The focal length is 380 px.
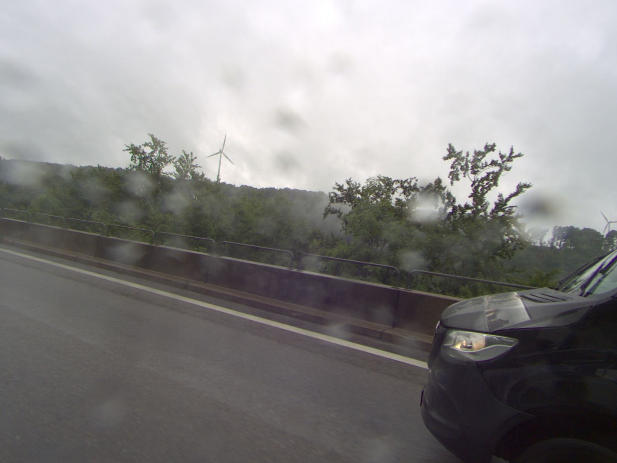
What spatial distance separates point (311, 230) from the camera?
18331 millimetres

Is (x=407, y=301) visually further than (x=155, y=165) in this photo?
No

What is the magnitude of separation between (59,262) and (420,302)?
10.4 metres

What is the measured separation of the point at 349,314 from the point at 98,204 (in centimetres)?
2459

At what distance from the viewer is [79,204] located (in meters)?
24.7

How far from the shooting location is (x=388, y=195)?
49.8 feet

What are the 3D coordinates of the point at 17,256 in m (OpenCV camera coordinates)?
(-8.66, 0.73, 11.21)

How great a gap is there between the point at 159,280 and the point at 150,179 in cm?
1686

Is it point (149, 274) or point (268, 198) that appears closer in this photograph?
point (149, 274)

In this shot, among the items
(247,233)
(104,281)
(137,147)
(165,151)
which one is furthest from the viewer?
(165,151)

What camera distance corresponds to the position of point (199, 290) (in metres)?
8.96

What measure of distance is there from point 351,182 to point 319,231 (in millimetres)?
3762

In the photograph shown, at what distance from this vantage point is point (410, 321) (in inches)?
278

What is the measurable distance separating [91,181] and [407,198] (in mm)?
21729

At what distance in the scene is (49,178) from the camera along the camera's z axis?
1493 inches

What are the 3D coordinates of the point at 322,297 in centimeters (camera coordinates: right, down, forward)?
(30, 134, 802)

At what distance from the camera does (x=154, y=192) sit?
24658 millimetres

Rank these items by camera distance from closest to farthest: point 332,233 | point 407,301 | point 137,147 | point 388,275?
point 407,301 < point 388,275 < point 332,233 < point 137,147

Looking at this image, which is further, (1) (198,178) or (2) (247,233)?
(1) (198,178)

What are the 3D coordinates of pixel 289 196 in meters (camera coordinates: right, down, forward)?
(-0.91, -1.67, 18.84)

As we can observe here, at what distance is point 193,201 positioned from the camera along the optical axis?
23.5m

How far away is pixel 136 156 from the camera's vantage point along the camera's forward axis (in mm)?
24950

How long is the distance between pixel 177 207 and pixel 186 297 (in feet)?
38.7
